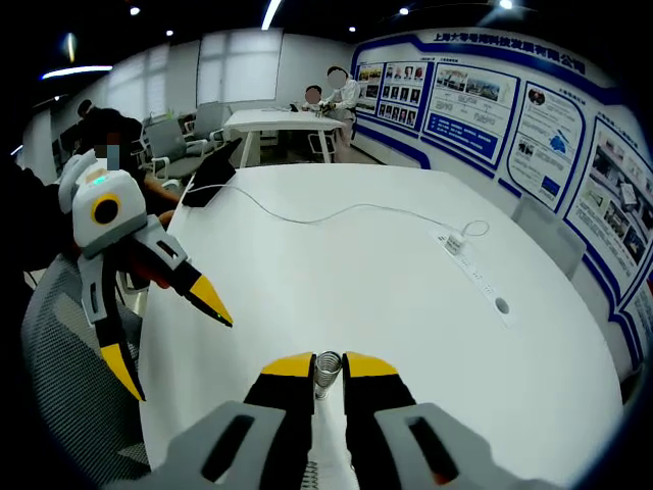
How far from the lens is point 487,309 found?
30.5cm

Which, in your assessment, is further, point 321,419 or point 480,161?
point 480,161

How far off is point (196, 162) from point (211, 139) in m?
0.44

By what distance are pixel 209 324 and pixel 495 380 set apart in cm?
40.7

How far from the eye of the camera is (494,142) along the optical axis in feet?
4.73

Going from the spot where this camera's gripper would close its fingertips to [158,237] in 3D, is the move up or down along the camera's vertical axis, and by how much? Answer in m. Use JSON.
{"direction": "up", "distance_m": 0.076}

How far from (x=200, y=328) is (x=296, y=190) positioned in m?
0.41

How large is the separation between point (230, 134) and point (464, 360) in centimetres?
287.2

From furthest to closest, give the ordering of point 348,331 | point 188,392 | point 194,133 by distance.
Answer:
point 194,133 > point 348,331 > point 188,392

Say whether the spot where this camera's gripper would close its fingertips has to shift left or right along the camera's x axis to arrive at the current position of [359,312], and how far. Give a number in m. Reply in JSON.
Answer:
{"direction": "right", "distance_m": 0.036}

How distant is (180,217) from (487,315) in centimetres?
65.1

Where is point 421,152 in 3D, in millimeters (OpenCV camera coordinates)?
(1208, -1319, 2451)

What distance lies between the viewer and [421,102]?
2.15m

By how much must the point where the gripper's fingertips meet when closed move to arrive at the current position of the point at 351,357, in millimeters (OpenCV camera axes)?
(7, -5, -19)

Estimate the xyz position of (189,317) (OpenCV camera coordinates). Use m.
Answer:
(-0.188, 0.087, 0.234)

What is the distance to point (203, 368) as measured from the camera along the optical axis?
0.19 m

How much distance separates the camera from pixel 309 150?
2.43m

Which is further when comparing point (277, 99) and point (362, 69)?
point (277, 99)

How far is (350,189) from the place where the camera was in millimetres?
579

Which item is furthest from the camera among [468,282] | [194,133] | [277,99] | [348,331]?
[277,99]

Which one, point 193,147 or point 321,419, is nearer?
point 321,419

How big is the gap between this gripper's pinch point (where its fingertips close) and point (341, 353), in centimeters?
12.3

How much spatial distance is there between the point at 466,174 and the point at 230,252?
242.9cm

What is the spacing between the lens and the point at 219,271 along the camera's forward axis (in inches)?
11.97

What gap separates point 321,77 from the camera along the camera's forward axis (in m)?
3.40

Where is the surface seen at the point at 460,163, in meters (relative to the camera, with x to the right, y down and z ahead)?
(1.446, -0.984, 1.934)

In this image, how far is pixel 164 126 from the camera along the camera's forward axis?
4.793 feet
